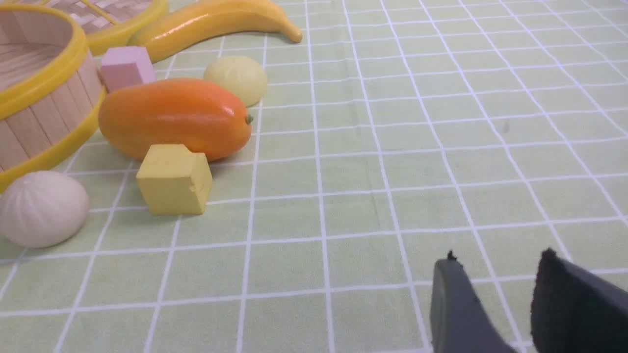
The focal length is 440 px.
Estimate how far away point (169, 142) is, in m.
0.308
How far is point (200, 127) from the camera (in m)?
0.303
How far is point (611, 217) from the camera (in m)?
0.286
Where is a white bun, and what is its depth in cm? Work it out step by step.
Position in the image: (41, 208)
Edges: (44, 170), (44, 247)
Span in the image = 247 − 170 = 77 px
Physical span ≈ 4.9 cm
Distance from the camera = focal length × physical span ÷ span in the image = 440 × 4.9 ÷ 77 = 28.0 cm
